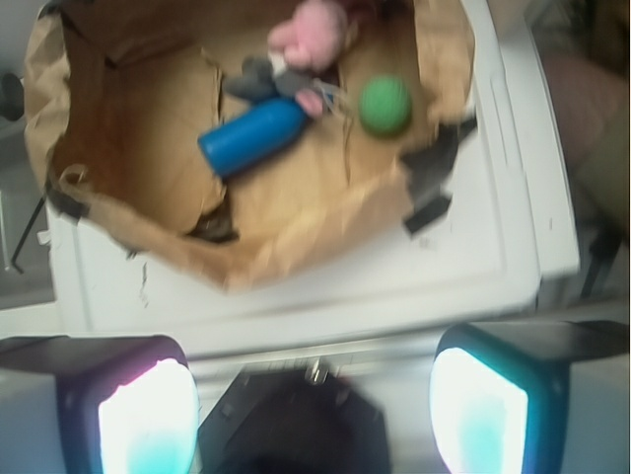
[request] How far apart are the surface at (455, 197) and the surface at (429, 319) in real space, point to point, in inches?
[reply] Somewhere around 4.6 inches.
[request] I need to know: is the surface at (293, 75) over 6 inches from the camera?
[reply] Yes
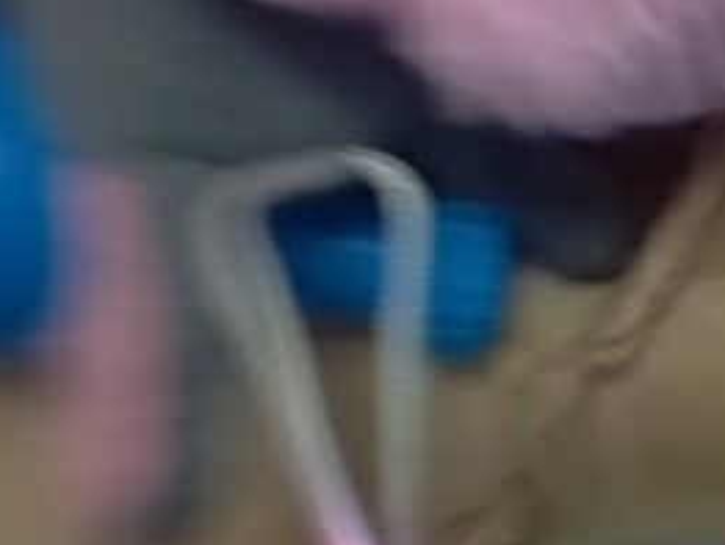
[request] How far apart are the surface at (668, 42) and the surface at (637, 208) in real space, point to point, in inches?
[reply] Somewhere around 1.5 inches.
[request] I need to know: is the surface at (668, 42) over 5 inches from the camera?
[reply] No
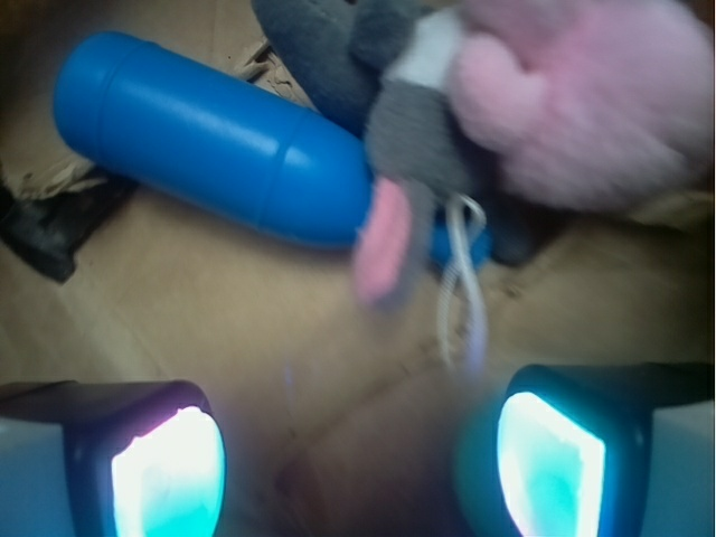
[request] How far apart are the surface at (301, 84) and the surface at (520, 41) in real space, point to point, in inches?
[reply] Somewhere around 2.1 inches.
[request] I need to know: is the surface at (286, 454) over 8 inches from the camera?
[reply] No
